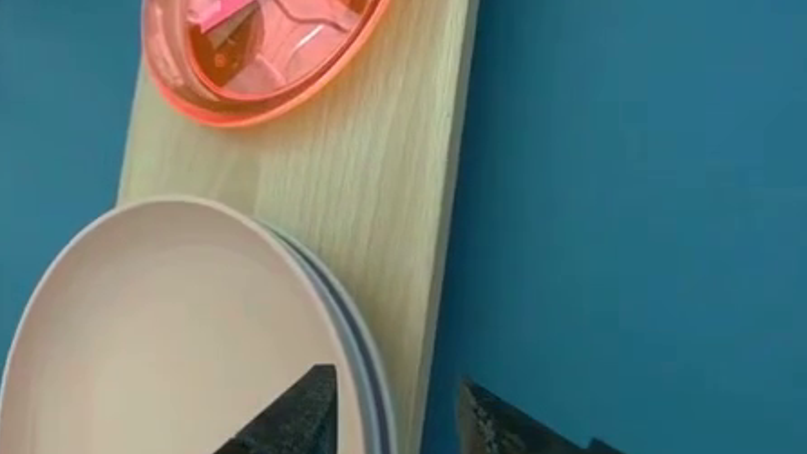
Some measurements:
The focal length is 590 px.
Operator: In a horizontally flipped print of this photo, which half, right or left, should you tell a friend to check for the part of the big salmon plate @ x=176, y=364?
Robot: Right
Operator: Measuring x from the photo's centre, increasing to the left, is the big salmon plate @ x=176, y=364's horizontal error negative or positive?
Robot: Positive
